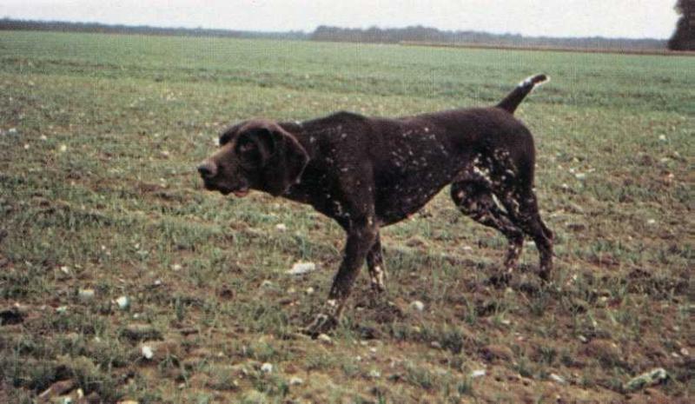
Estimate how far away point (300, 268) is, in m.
6.008
